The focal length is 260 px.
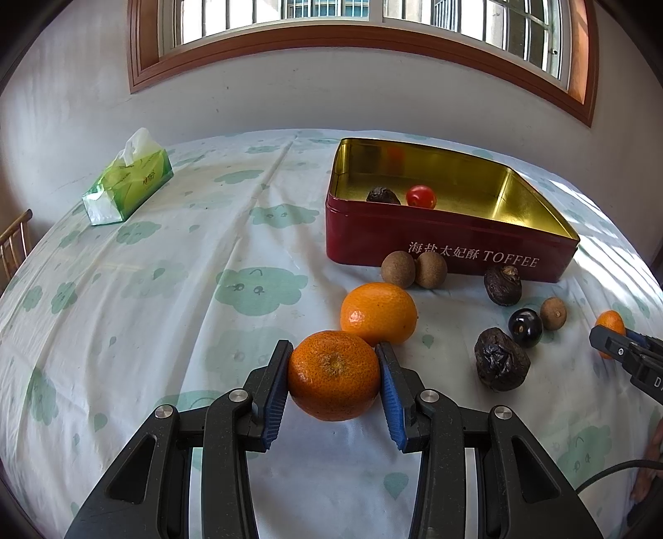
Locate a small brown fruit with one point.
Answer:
[553, 313]

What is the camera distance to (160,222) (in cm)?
23.5

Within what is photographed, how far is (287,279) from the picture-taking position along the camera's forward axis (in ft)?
0.578

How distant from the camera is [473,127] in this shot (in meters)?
0.538

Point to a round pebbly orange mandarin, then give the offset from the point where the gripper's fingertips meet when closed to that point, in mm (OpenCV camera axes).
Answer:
[334,374], offset (1, 1, -38)

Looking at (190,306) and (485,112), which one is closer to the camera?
(190,306)

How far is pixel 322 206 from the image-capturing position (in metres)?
0.249

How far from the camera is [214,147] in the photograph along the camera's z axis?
429mm

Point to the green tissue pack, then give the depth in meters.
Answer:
(129, 185), 0.238 meters

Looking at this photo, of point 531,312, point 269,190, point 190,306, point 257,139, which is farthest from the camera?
point 257,139

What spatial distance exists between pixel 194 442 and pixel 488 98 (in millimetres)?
833

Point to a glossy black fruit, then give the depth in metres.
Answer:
(525, 326), 0.127 metres

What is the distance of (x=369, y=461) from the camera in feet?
0.313

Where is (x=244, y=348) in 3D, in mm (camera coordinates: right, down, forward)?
(-51, 39, 138)

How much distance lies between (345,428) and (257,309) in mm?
91

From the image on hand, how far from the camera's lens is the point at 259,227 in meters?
0.221

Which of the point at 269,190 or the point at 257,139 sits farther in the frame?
the point at 257,139

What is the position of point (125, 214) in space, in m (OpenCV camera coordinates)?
(-0.271, -0.087, 0.243)

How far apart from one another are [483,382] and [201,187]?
1.195ft

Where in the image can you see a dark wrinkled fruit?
(502, 284)

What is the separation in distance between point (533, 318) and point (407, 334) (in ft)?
0.302

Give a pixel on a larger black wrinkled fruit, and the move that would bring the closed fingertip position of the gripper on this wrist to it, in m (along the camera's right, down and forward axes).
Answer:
[502,365], offset (0.085, 0.008, -0.028)

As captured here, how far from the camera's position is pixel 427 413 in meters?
0.071
